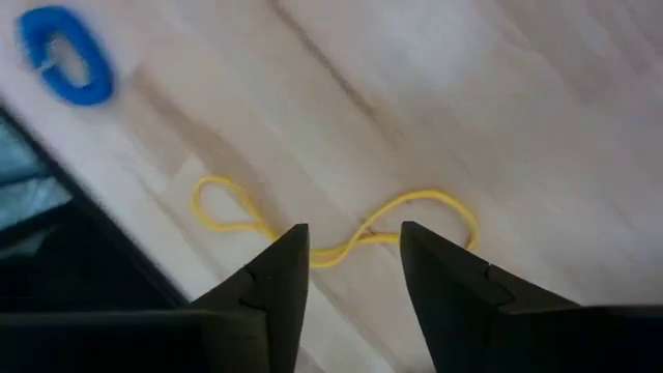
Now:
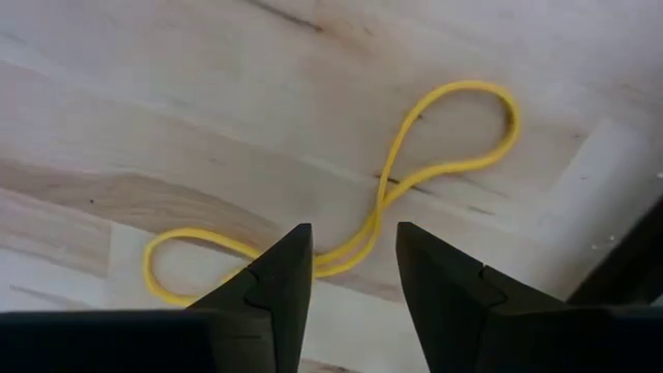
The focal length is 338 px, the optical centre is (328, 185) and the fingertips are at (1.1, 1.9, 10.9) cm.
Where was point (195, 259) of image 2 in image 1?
[224, 202]
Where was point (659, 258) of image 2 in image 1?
out of view
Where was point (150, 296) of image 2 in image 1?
[190, 211]
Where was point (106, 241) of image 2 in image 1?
[182, 161]
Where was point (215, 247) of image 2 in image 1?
[237, 201]
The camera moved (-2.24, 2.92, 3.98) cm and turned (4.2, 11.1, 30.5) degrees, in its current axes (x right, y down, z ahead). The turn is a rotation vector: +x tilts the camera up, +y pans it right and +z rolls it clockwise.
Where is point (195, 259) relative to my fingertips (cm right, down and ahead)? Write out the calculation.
Same point in image 1: (224, 202)
Lens distortion: small
With the camera's turn undone = (224, 202) rotated by (-4.2, -11.1, -30.5) degrees = (181, 302)
Disparity in y = 302 − 259 = 43 px
Pixels from centre = 302 − 185 = 117 px
Depth = (focal length × move down − pixels from centre × move ahead) / disparity = (338 × 2.92 − 117 × 3.98) / 43 = (986.96 − 465.66) / 43 = 521.3 / 43 = 12.1 cm
Right of the camera = (x − centre x) × depth / focal length = (195 − 328) × 12.1 / 338 = -4.8 cm
Down from the camera = (y − centre y) × depth / focal length = (259 − 185) × 12.1 / 338 = 2.6 cm
From the fingertips = (right, down, depth) − fingertips = (-4.8, 2.6, 12.1) − (1.1, 1.9, 10.9) = (-5.9, 0.7, 1.2) cm
If I closed now, would that point be between the fingertips? no
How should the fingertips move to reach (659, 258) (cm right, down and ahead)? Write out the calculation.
Same point in image 1: out of view, so can't triangulate
Estimated depth ≈ 11.4 cm
Right of the camera = (x − centre x) × depth / focal length = (659 − 328) × 11.4 / 338 = 11.2 cm
Down from the camera = (y − centre y) × depth / focal length = (258 − 185) × 11.4 / 338 = 2.5 cm
From the fingertips = (right, down, depth) − fingertips = (11.2, 2.5, 11.4) − (1.1, 1.9, 10.9) = (10.1, 0.6, 0.5) cm
If I closed now, would that point be between the fingertips? no
